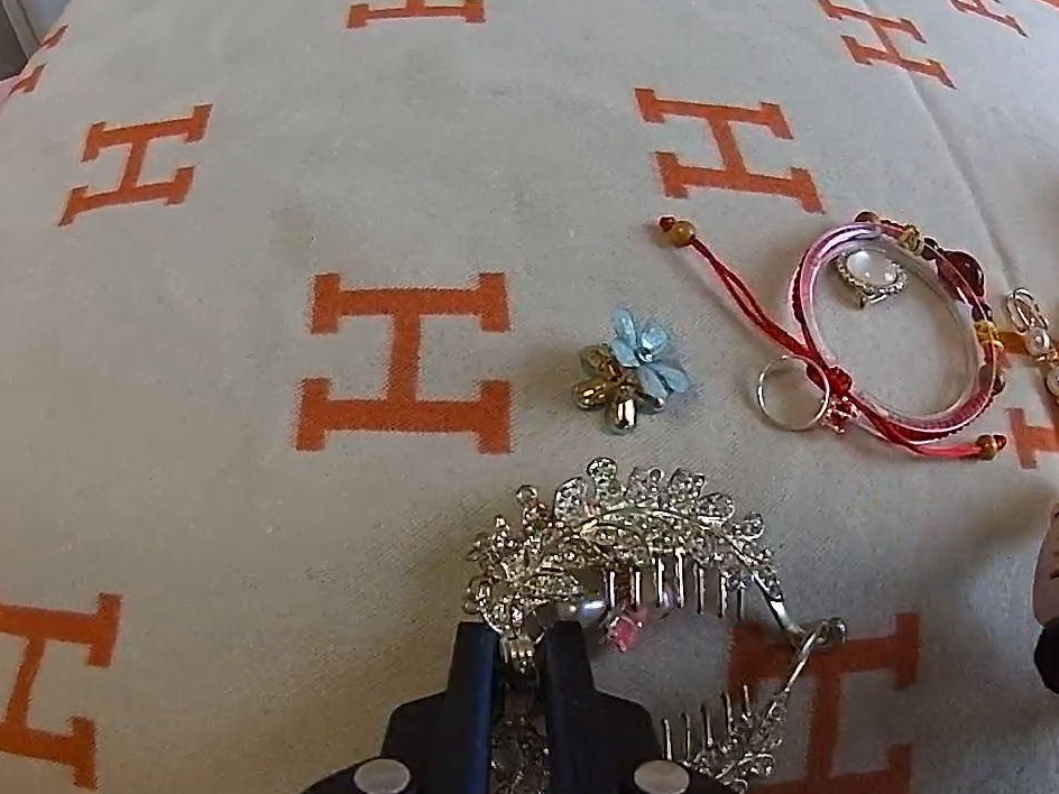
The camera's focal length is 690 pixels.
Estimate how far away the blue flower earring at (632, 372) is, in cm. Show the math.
Physical size: about 2.2 cm
Edge pixels: (603, 408), (668, 328)
Size in pixels = sqrt((668 - 603)^2 + (408 - 328)^2) = 103 px
Depth = focal length * physical size / size in pixels = 690 * 2.2 / 103 = 14.7 cm
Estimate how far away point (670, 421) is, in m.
0.143
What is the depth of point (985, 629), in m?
0.127
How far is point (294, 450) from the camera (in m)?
0.142
